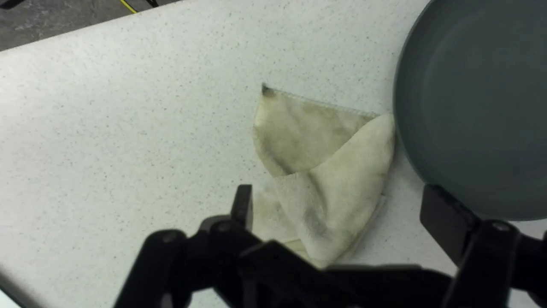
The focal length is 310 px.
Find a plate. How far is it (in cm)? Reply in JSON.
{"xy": [482, 107], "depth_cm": 31.5}
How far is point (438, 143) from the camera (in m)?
0.321
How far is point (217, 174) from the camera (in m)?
0.343
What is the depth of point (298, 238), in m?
0.326
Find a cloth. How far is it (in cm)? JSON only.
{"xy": [328, 179], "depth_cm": 32.0}
